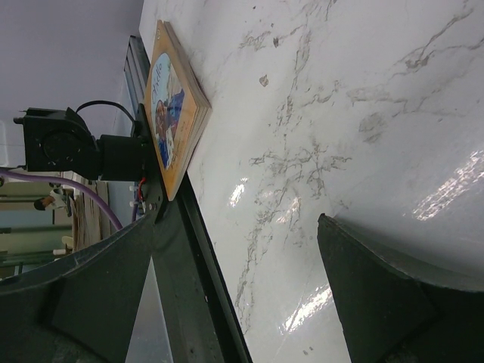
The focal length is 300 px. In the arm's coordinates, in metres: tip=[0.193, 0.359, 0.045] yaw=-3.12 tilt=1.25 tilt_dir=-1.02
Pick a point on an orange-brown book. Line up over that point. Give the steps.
Orange-brown book: at (177, 106)
Going straight down, the gripper lands at: (295, 221)
Error right in the picture ≈ -0.167 m
Error up in the picture ≈ 0.119 m
Picture right, in the arm's axes = (cos(yaw), sin(yaw)) = (cos(-3.12), sin(-3.12)) = (-1.000, -0.022)
Picture up, in the arm's axes = (-sin(yaw), cos(yaw)) = (0.022, -1.000)
Move = error right × picture right + error up × picture up = -0.167 × (-1.000, -0.022) + 0.119 × (0.022, -1.000) = (0.170, -0.115) m
Goal = tip + move = (0.193, 0.359) + (0.170, -0.115) = (0.363, 0.244) m
Distance to move = √(0.170² + (-0.115)²) = 0.205 m
Lined up before moving (within 0.02 m)? 0.205 ≥ 0.02, so no
